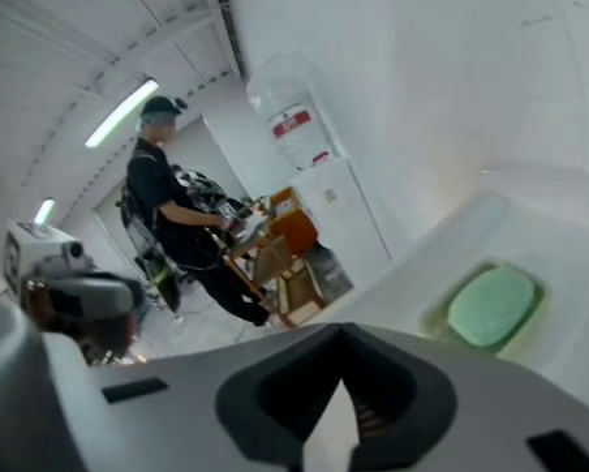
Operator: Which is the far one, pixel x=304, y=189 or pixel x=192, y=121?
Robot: pixel x=192, y=121
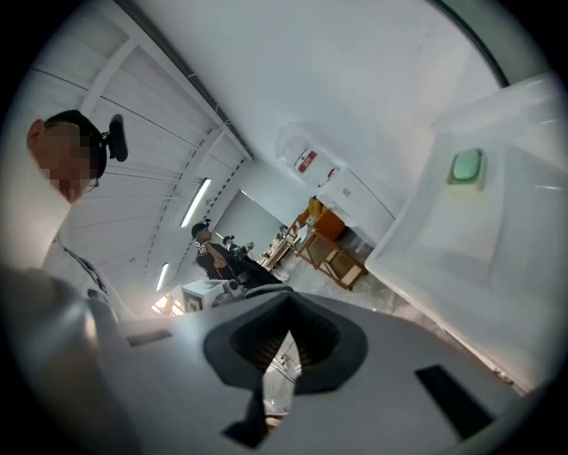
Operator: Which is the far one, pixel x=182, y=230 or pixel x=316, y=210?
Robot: pixel x=182, y=230
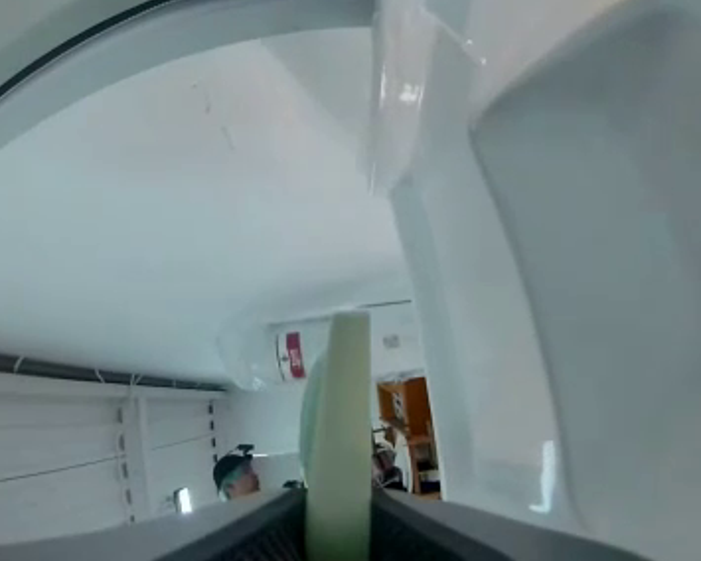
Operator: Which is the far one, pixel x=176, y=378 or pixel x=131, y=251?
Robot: pixel x=176, y=378
